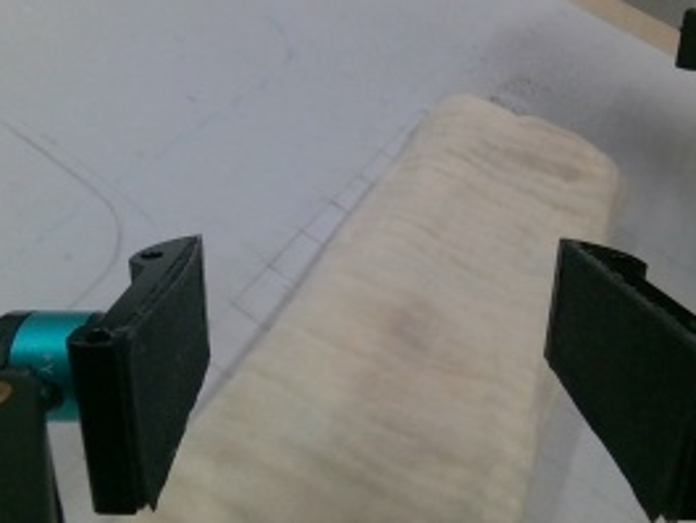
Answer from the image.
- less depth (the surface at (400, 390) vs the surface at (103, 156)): surface at (400, 390)
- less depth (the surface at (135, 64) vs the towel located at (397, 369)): towel located at (397, 369)
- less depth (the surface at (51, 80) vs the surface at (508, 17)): surface at (51, 80)
